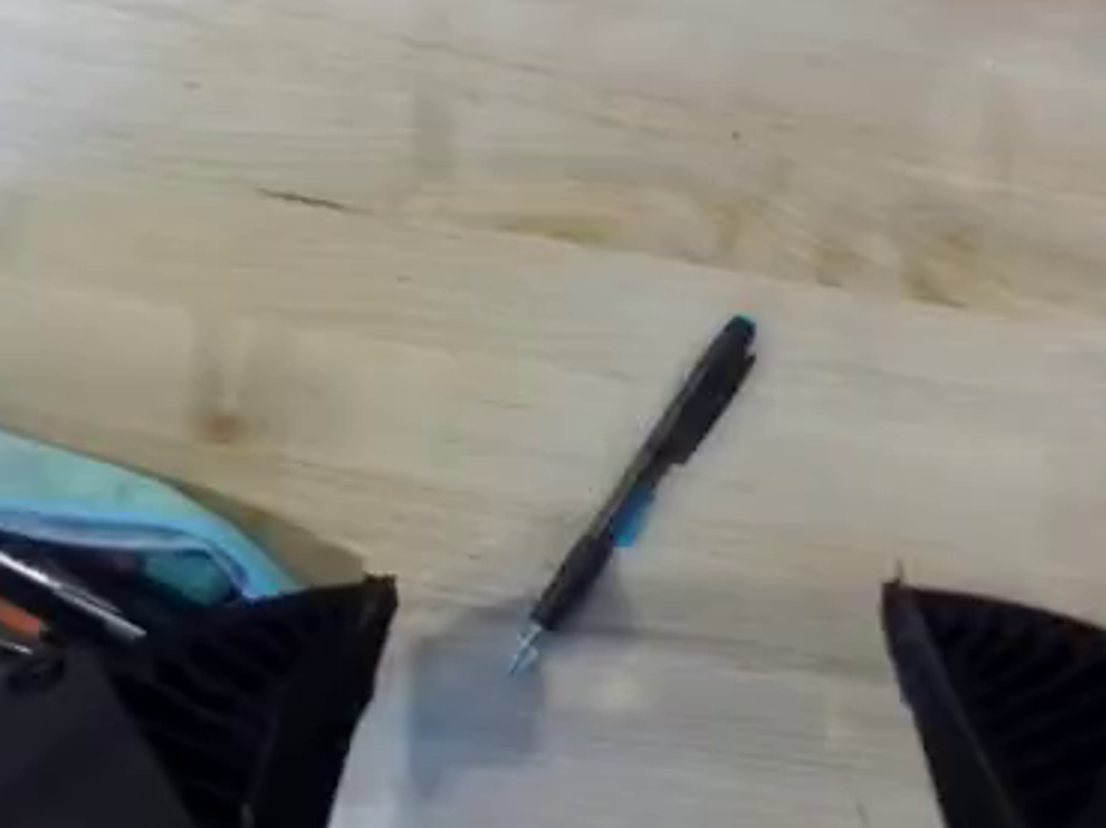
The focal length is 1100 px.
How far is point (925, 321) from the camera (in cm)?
39.3
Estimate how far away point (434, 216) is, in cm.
38.6
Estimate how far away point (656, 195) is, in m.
0.393
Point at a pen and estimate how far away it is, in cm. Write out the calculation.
Pixel: (721, 369)
Edge pixels: (514, 675), (751, 326)
Apparent size = √((751 − 514)² + (675 − 326)²) = 422 px
True size ≈ 14.4 cm
Depth = focal length × true size / apparent size = 1100 × 14.4 / 422 = 37.5 cm
